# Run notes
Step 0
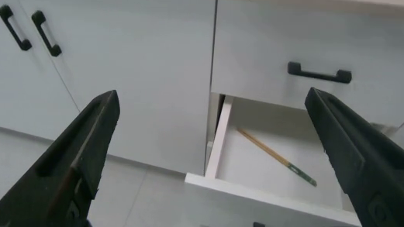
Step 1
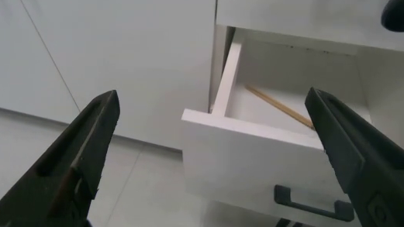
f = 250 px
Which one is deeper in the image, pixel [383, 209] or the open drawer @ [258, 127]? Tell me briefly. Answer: That's the open drawer @ [258, 127].
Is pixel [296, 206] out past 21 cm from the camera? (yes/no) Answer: Yes.
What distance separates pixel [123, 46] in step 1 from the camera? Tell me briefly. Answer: 49.7 cm.
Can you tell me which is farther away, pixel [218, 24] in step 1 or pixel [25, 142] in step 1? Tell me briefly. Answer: Pixel [25, 142] in step 1 sits farther back.
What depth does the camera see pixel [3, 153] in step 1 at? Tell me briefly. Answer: Somewhere near 78.9 cm.
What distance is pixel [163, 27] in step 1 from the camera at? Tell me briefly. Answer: It's about 44.2 cm away.
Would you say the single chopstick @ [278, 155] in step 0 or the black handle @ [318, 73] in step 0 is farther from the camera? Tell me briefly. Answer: The single chopstick, by depth.
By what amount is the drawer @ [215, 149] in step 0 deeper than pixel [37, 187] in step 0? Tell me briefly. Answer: 41.0 cm more distance.
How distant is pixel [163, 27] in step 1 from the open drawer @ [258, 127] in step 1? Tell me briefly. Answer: The distance is about 26.3 cm.
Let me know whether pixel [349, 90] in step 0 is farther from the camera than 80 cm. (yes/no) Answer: No.
